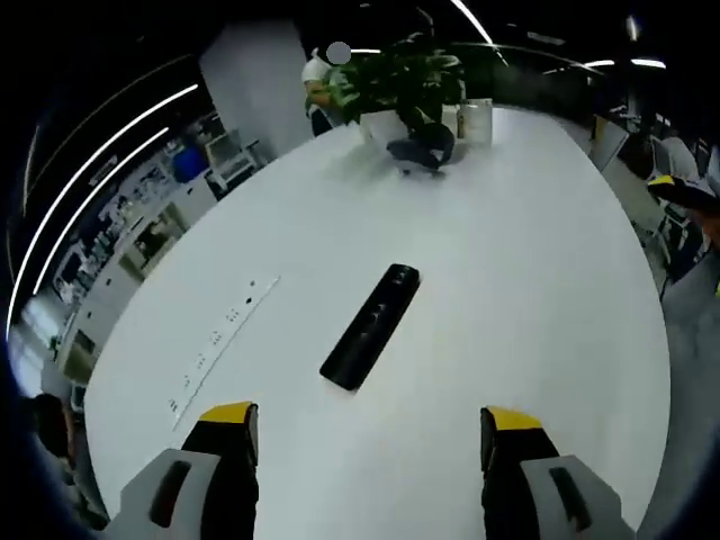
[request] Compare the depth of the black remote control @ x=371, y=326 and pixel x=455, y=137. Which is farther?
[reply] pixel x=455, y=137
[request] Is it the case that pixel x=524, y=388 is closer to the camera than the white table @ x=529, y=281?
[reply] yes
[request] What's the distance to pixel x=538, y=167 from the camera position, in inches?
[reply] 16.0 in
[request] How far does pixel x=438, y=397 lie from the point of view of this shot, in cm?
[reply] 19.0 cm
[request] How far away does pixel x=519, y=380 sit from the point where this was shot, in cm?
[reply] 17.8 cm
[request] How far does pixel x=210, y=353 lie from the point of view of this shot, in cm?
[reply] 27.2 cm
